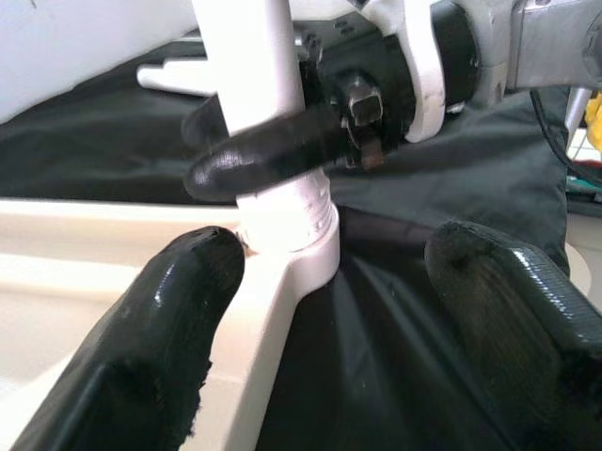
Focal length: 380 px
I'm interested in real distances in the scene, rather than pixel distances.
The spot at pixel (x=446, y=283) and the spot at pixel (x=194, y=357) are 0.061 m apart.
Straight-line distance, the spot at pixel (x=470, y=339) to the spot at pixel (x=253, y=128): 0.107 m.
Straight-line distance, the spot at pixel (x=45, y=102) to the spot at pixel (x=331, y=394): 0.572 m.
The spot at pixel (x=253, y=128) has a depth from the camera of 0.148 m.
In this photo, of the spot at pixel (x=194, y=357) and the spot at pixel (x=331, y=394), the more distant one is the spot at pixel (x=331, y=394).
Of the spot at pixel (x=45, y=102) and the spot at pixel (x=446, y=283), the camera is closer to the spot at pixel (x=446, y=283).
